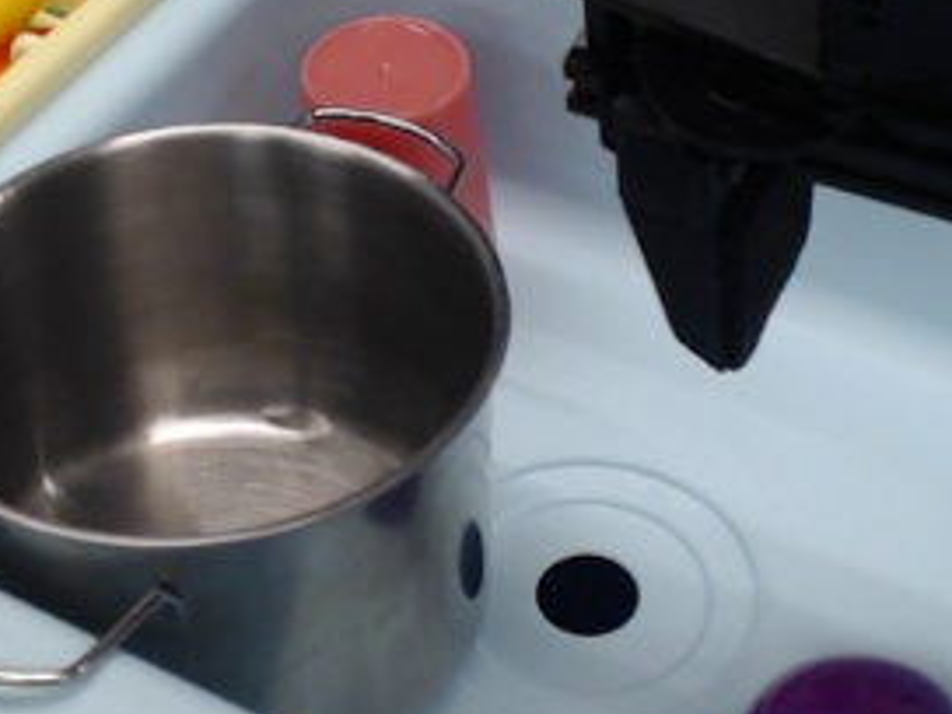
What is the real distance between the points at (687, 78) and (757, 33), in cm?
1.7
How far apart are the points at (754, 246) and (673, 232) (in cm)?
1.9
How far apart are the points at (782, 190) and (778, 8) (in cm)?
4.8
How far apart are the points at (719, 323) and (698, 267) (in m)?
0.01
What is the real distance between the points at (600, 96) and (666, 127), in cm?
1.7
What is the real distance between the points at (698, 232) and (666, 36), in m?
0.03
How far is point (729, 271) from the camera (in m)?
0.28
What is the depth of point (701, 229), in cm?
27.2
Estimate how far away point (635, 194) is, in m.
0.27
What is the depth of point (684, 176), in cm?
26.5
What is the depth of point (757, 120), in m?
0.27
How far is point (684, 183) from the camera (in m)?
0.27
